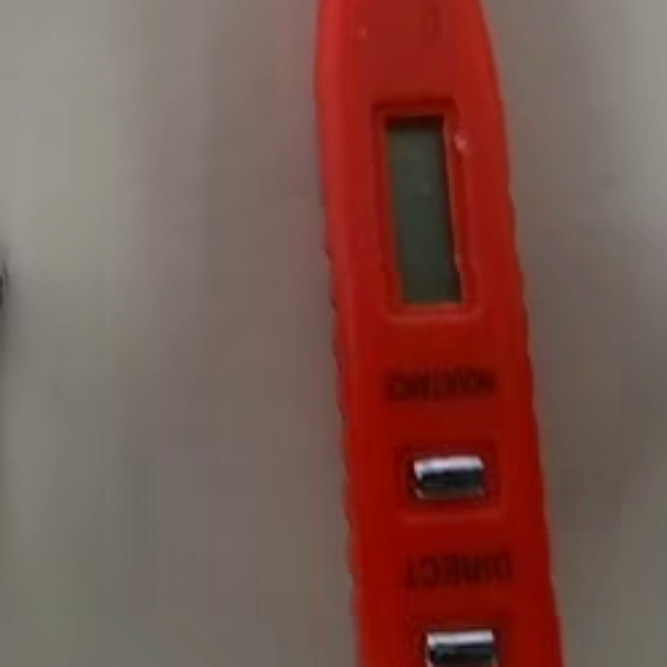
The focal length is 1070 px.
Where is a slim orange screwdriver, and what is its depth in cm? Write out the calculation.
Pixel: (423, 256)
Edge pixels: (323, 169), (505, 154)
Size in the image = sqrt((505 - 323)^2 + (169 - 154)^2) = 183 px
Actual size ≈ 1.6 cm
Depth = focal length * actual size / size in the image = 1070 * 1.6 / 183 = 9.4 cm
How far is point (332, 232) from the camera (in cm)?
9.4
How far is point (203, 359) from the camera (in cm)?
10.1
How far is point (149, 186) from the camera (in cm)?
10.3
